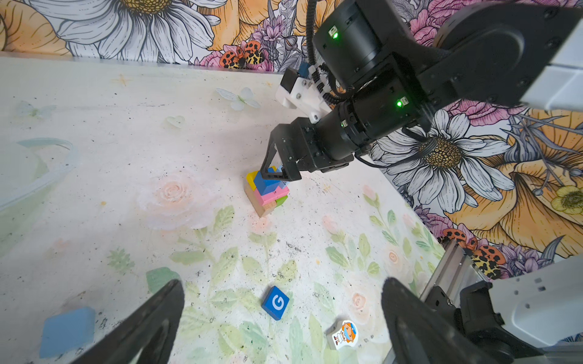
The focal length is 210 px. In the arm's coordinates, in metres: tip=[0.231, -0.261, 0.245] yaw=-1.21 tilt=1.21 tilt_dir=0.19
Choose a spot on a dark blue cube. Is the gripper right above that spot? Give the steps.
Dark blue cube: at (274, 305)
Spot straight below the gripper: (207, 338)
Gap right in the image ≈ 0.082 m
Gap up in the image ≈ 0.036 m
Image right, in the arm's axes = (cos(yaw), sin(yaw)) = (cos(-1.21), sin(-1.21)) = (0.353, -0.936)
Image up, in the arm's axes = (-sin(yaw), cos(yaw)) = (0.936, 0.353)
Move = gap right * image right + gap up * image up = 0.082 * (0.353, -0.936) + 0.036 * (0.936, 0.353) = (0.063, -0.064) m
New position = tip + move = (0.231, -0.261) + (0.063, -0.064) = (0.294, -0.325) m
Distance to move = sqrt(0.063^2 + (-0.064)^2) = 0.090 m
Lined up (within 0.02 m)? 0.090 >= 0.02, so no
